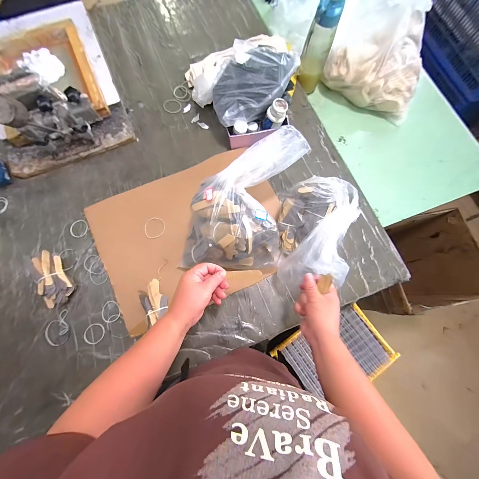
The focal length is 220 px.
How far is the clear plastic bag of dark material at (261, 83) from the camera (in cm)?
55.2
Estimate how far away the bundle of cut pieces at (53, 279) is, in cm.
53.4
